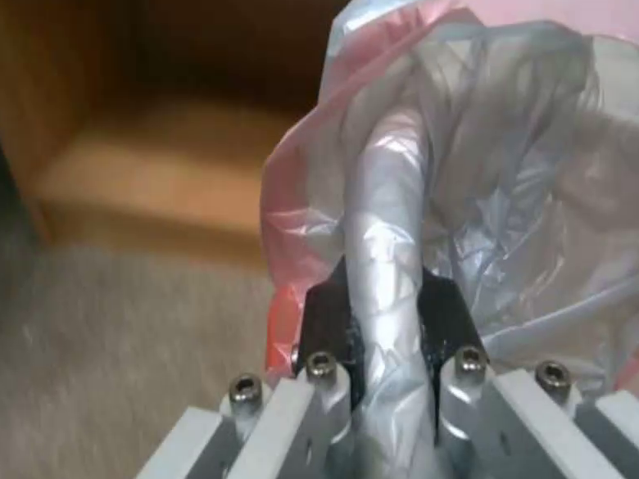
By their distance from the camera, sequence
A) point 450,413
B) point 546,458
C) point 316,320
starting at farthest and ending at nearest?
point 316,320, point 450,413, point 546,458

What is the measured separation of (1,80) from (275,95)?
0.341m

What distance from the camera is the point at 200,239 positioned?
0.497 m

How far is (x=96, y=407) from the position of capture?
400 mm

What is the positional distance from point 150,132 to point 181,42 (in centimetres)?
18.7

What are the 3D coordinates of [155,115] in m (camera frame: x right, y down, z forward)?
(-0.231, -0.130, 0.576)

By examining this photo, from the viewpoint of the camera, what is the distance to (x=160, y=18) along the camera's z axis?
0.663 meters

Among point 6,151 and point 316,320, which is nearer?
point 316,320

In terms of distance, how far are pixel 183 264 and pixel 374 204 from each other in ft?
1.394

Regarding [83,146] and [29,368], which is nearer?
[29,368]

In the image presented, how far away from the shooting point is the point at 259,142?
0.571 m

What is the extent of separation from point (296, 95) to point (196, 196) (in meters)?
0.232

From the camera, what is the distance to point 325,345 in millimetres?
109

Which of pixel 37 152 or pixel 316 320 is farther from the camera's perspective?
pixel 37 152

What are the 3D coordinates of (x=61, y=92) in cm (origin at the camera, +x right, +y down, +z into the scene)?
(-30.5, -13.0, 49.0)

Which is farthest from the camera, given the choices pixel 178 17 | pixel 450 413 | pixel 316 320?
pixel 178 17

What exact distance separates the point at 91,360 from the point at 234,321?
0.481ft

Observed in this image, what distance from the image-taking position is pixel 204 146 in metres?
0.552

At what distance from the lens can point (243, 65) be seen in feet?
2.249

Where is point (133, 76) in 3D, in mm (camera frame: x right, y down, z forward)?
(-281, -186, 623)

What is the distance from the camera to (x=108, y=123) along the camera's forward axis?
55.0cm

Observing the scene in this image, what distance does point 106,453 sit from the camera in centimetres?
37.9

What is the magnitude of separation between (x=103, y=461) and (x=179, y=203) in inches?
8.65
